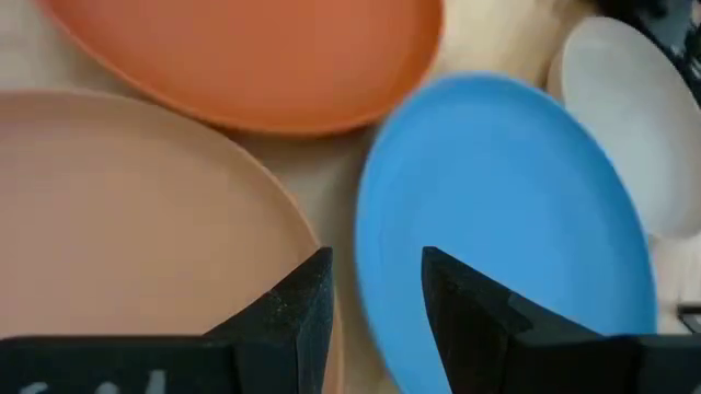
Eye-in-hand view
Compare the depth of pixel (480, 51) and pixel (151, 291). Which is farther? Pixel (480, 51).
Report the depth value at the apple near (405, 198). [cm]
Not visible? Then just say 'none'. none
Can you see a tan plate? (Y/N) Y.
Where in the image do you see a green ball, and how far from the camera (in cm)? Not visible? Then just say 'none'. none
